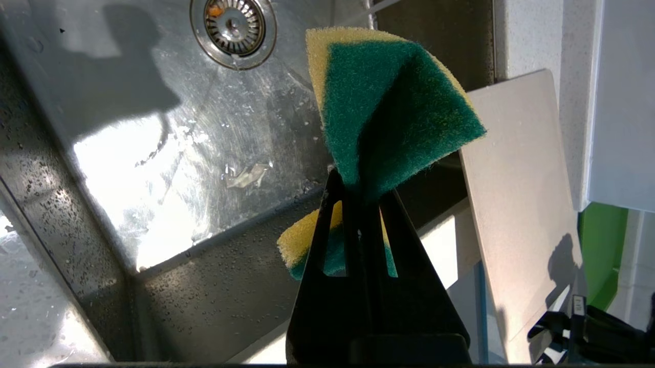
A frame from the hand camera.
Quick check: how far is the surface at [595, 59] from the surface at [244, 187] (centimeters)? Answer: Best guess: 54.8 cm.
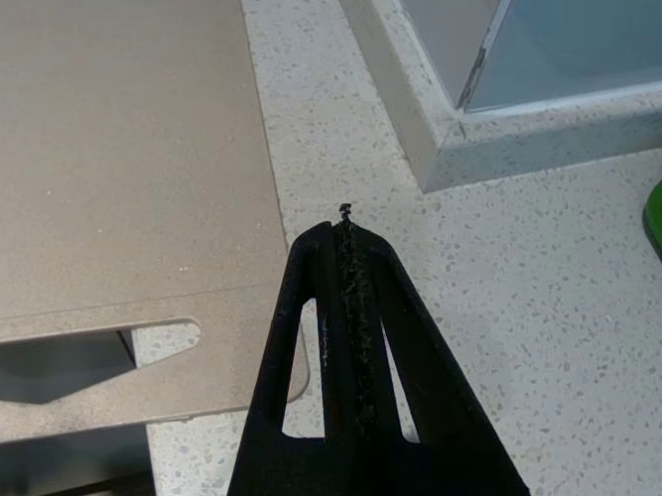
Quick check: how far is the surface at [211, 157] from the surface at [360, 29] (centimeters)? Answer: Best guess: 12.7 cm.
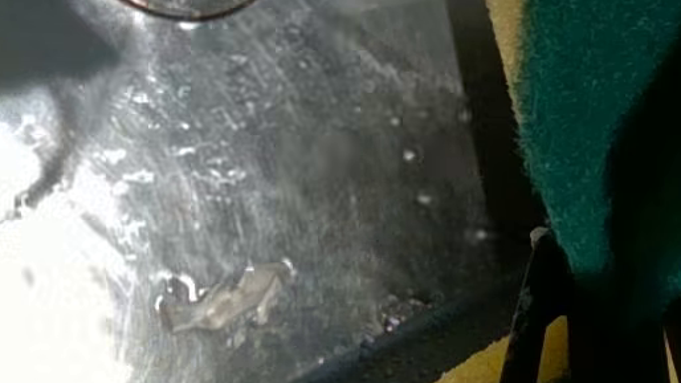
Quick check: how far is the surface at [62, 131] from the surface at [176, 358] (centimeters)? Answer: Best guess: 12.6 cm.
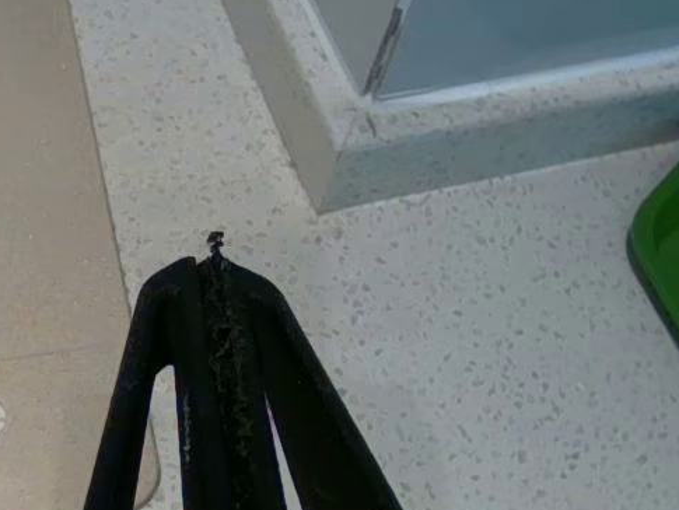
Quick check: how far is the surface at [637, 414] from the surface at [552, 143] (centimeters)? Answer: Best guess: 11.0 cm.
